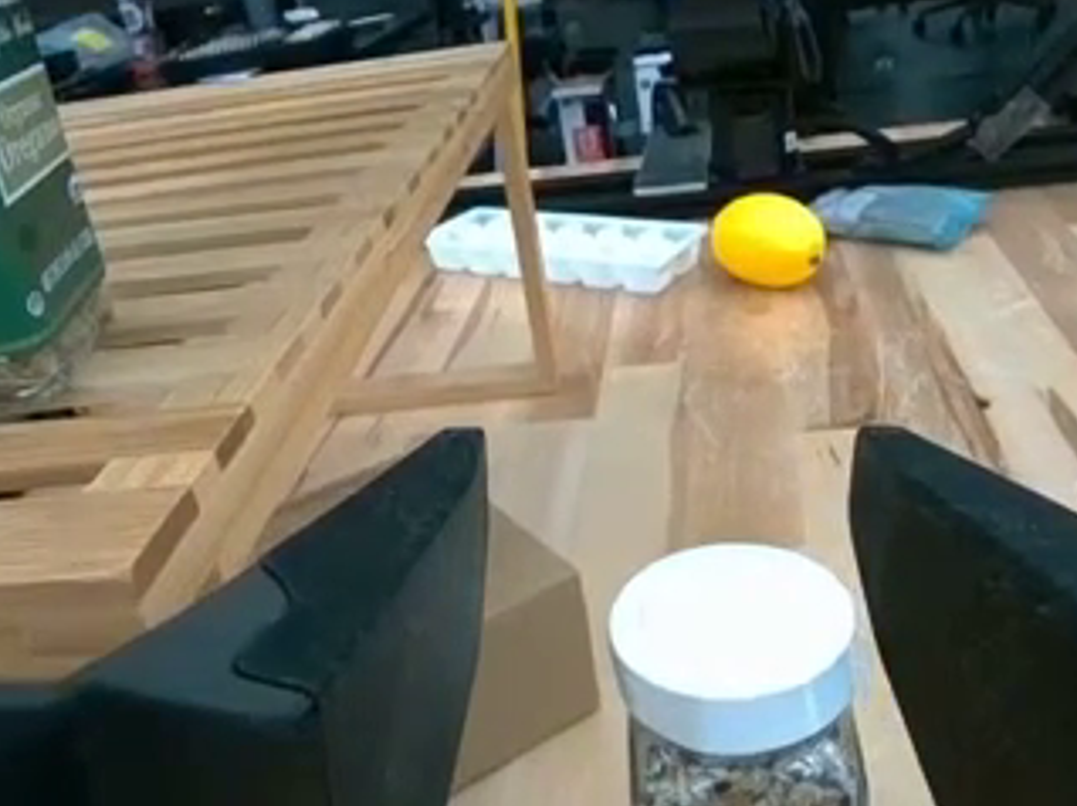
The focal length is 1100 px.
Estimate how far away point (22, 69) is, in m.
0.175
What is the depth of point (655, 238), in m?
0.702
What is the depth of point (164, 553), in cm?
13.5
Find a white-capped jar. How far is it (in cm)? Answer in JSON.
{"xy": [729, 628], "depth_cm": 20.4}
